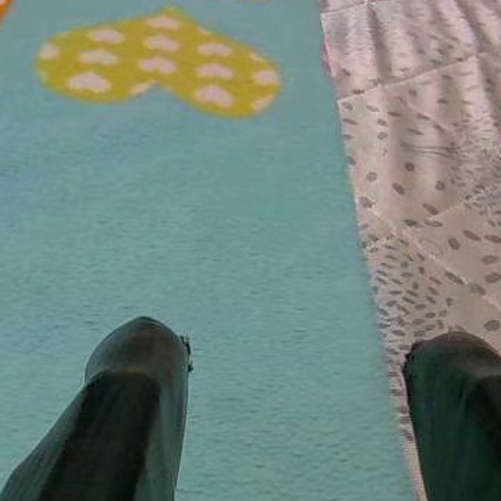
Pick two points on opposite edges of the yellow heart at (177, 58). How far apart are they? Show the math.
Real span ~ 12.9 cm
Edge pixels: (44, 44), (276, 70)
Apparent span = sqrt((276 - 44)**2 + (70 - 44)**2) = 233 px
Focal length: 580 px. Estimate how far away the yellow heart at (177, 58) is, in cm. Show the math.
Depth = focal length * real span / apparent span = 580 * 12.9 / 233 = 32.1 cm
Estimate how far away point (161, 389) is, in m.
0.077
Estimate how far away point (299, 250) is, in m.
0.235
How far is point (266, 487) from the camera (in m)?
0.168
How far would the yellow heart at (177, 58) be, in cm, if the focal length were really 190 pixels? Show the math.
Depth = focal length * real span / apparent span = 190 * 12.9 / 233 = 10.5 cm
